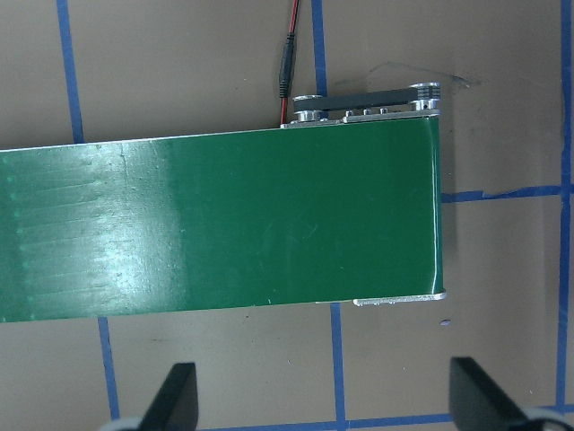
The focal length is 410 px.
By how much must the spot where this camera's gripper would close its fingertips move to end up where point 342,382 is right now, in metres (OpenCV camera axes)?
(0.042, 0.122, 0.285)

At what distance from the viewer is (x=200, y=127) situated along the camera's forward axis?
40.9 cm

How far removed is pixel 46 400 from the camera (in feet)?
1.47

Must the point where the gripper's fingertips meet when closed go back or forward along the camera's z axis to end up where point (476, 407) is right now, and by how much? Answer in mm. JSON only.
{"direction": "back", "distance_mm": 36}

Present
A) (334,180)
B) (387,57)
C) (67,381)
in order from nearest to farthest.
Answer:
(334,180), (387,57), (67,381)

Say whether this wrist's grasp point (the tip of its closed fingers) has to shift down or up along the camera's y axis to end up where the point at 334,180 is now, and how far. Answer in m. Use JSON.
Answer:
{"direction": "up", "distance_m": 0.088}

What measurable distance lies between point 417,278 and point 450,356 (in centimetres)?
13.7

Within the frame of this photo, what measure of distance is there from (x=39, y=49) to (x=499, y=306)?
0.53 m

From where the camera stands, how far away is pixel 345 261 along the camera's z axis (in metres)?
0.36

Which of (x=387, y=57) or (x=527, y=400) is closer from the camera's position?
(x=387, y=57)

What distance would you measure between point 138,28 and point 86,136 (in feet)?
0.38

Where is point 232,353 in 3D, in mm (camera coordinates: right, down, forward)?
(-64, 149, 440)

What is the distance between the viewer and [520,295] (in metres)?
0.43

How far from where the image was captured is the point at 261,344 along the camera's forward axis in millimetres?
439

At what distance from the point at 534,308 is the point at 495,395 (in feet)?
1.23

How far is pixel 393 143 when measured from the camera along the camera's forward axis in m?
0.35

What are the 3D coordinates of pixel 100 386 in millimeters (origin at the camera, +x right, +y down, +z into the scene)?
(-208, 188, 446)

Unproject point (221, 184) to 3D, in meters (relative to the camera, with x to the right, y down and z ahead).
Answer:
(-0.061, -0.024, 0.357)

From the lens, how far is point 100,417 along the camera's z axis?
45.1 cm

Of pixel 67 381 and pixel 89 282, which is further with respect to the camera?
pixel 67 381

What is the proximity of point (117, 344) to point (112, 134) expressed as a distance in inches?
8.64

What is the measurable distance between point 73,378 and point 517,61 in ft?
1.84

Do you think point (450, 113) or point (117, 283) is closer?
point (117, 283)

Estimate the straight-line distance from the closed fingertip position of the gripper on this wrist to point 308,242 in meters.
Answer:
0.20

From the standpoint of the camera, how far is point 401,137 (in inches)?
13.65

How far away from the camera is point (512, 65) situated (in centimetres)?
40.0

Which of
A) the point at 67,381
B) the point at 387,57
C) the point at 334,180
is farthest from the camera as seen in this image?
the point at 67,381
